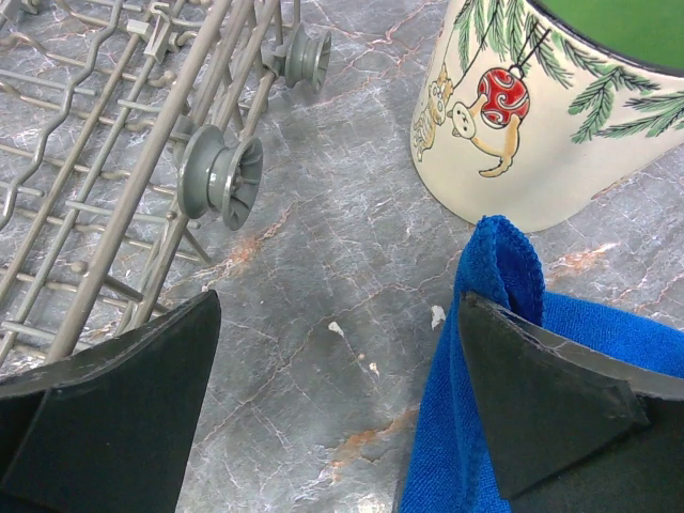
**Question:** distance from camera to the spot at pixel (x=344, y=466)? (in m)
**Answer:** 0.172 m

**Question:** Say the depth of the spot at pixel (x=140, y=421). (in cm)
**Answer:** 9.1 cm

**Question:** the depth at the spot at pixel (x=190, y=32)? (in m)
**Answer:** 0.234 m

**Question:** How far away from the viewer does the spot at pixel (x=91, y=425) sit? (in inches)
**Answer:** 2.9 in

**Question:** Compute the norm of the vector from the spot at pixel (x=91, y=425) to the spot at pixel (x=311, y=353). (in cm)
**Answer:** 11.7 cm

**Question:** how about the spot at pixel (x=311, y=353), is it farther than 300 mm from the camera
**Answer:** nope

